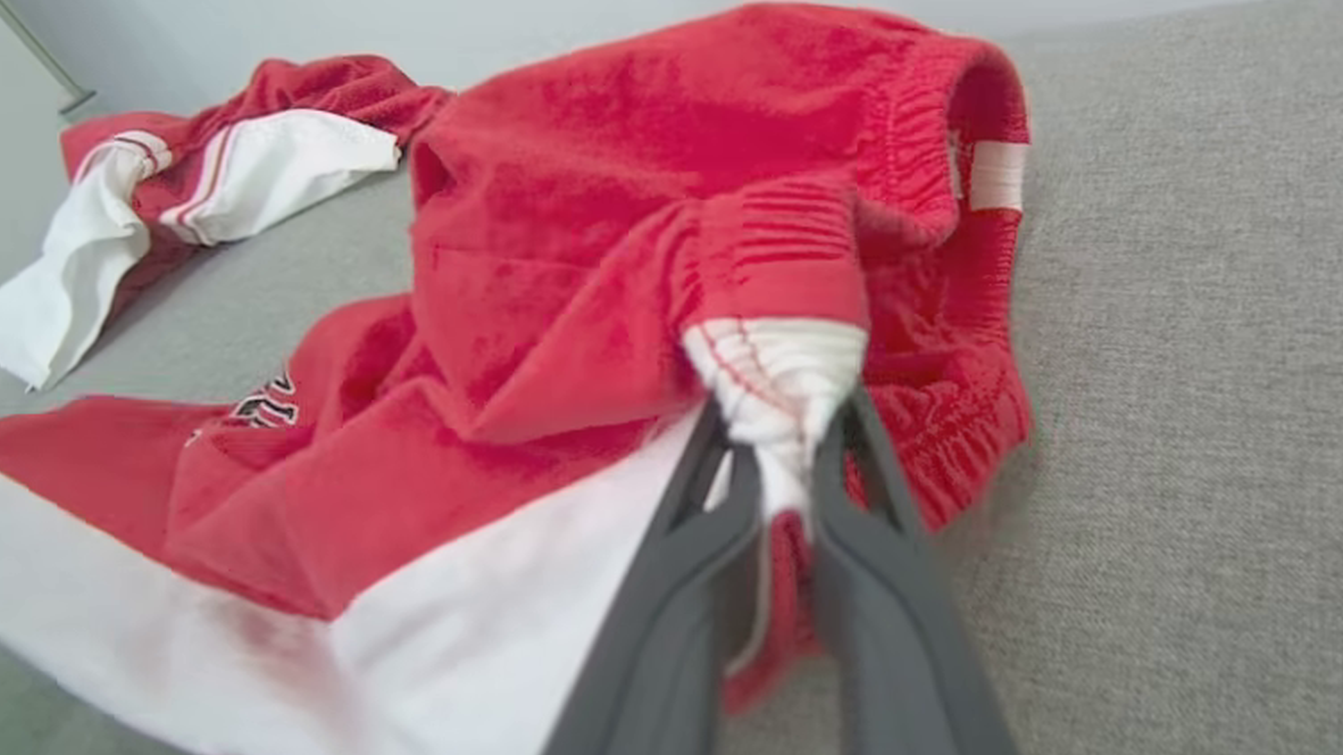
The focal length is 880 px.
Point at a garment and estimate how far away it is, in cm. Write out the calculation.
Location: (622, 170)
Endpoints: (134, 725), (1022, 107)
Span in the image = √((1022 − 134)² + (725 − 107)²) = 1082 px
Real span ≈ 22.0 cm
Depth = focal length × real span / span in the image = 880 × 22.0 / 1082 = 17.9 cm
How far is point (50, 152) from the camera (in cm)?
93.3
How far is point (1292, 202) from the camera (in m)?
0.215
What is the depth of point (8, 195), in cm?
90.4
